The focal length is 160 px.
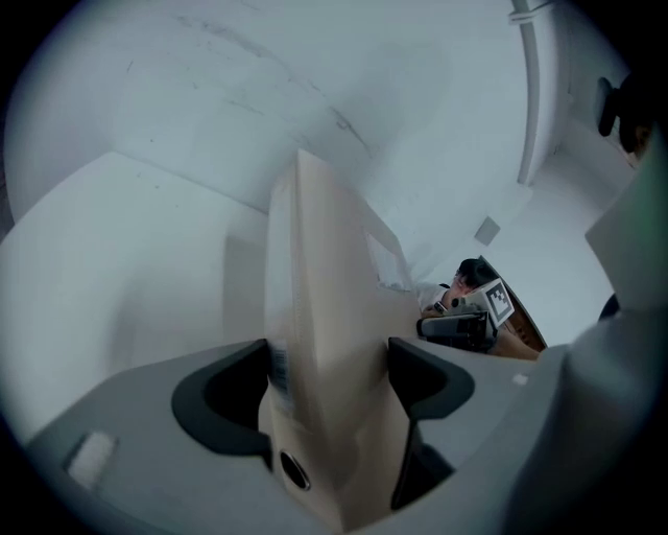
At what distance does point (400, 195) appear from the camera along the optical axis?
511mm

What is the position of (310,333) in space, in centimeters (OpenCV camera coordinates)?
(-0.9, 2.9, 6.3)

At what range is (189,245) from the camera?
20.5 centimetres

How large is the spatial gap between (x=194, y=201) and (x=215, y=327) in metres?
0.244

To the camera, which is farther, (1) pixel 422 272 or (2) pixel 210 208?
(1) pixel 422 272

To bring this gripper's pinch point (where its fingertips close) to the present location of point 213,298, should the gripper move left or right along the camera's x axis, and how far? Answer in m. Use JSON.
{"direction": "left", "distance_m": 0.191}

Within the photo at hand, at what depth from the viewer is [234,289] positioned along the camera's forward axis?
0.239 meters

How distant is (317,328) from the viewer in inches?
2.53

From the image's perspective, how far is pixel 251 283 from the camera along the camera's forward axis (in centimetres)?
27.0

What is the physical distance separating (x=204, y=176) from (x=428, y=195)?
0.744m

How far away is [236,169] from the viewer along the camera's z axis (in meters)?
0.281

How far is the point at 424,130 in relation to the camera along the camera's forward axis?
1.114 feet

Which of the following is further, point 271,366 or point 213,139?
point 213,139

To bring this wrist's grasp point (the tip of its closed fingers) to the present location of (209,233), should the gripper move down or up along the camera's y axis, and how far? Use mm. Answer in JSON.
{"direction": "up", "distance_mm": 111}

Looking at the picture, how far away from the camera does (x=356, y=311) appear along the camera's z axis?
0.283ft

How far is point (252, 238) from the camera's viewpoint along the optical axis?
1.034 feet

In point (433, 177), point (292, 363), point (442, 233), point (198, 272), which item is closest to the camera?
point (292, 363)

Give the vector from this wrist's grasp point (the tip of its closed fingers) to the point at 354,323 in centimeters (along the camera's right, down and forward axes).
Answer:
(0.4, -2.2, -2.8)

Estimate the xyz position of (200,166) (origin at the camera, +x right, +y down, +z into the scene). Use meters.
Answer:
(-0.275, -0.207, 0.240)

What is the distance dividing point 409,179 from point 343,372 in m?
0.588

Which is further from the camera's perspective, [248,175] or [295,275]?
[248,175]

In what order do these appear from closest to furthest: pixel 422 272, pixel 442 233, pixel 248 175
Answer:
pixel 248 175, pixel 442 233, pixel 422 272

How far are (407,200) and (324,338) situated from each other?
2.030 ft

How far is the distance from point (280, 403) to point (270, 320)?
0.147 ft

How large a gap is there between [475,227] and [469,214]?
33.7cm

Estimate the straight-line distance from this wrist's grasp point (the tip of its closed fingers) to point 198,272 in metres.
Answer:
0.239

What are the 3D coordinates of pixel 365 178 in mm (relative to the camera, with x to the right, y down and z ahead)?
(97, -249, 413)
